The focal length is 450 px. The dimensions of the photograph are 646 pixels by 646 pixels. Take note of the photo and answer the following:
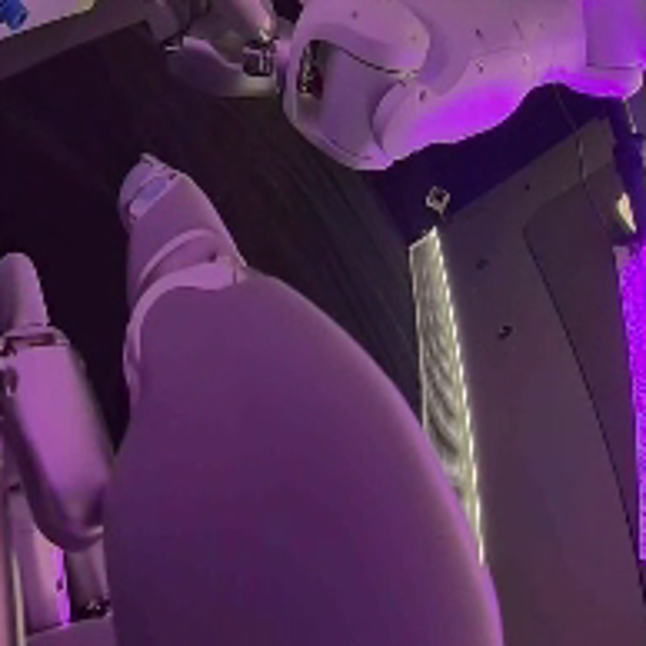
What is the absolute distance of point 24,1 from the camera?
25.0cm

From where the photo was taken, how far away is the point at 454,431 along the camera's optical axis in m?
1.910

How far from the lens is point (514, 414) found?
1791 mm

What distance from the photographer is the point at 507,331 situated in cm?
207.8

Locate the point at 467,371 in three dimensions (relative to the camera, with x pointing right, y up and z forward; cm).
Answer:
(66.8, -16.6, 207.6)

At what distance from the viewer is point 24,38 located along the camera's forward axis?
30.4 cm

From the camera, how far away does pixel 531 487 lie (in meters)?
1.561

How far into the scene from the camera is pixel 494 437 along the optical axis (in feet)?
5.837

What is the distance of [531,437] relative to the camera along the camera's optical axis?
5.513 ft

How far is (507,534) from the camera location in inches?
59.02
